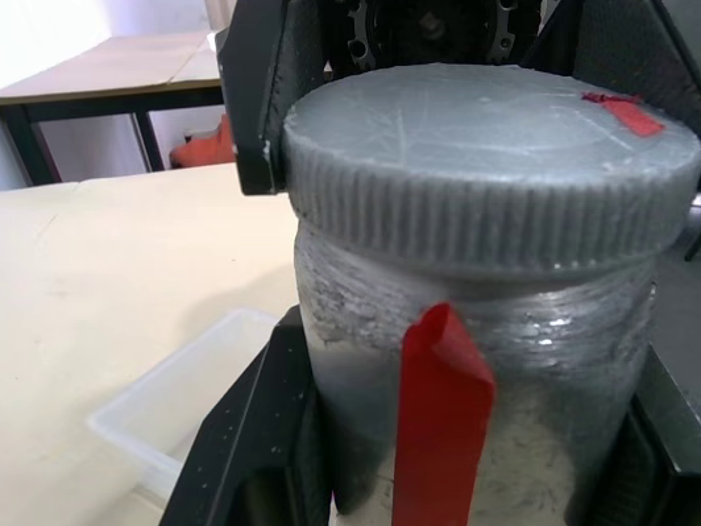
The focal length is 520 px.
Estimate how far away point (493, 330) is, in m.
0.055
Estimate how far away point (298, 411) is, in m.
0.063
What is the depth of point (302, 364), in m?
0.070
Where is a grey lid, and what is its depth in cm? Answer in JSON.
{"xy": [464, 207], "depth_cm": 5.2}
